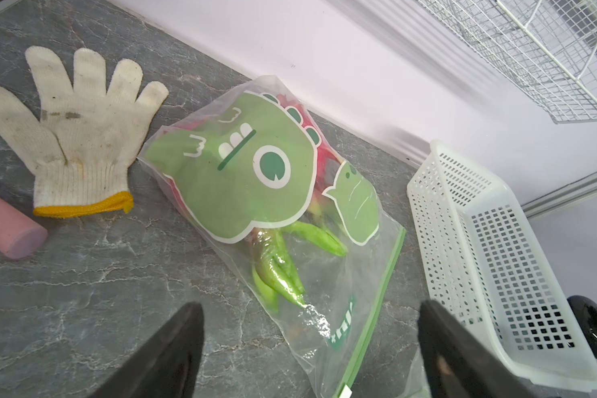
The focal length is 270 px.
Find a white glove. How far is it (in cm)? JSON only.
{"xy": [78, 148], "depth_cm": 27.6}
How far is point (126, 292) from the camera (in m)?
0.247
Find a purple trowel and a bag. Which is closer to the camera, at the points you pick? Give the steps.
Purple trowel: pixel (2, 225), depth ≈ 20.1 cm
Bag: pixel (279, 203), depth ≈ 27.6 cm
Comparison: 20.1 < 27.6
Closer to the camera: purple trowel
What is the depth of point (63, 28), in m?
0.349
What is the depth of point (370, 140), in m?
0.618
